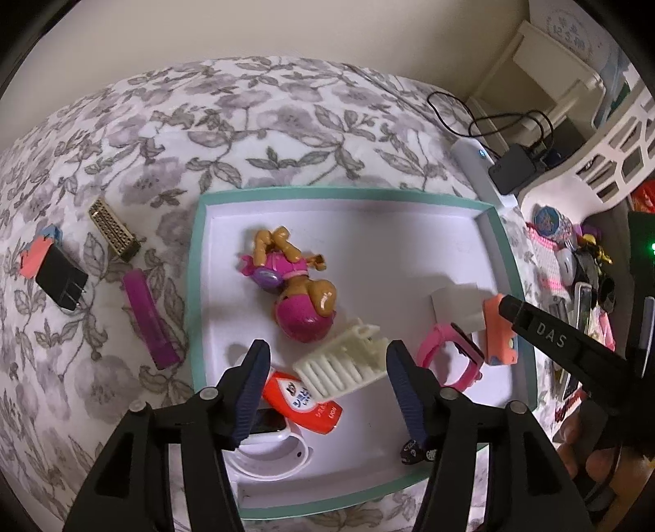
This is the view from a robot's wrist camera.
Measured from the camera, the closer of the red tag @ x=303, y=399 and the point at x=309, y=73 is the red tag @ x=303, y=399.
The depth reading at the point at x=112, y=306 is 6 inches.
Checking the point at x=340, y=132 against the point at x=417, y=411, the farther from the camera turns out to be the point at x=340, y=132.
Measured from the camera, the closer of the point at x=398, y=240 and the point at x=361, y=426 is the point at x=361, y=426.
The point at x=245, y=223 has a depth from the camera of 8 inches.
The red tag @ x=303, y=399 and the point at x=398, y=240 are 6 inches apart.
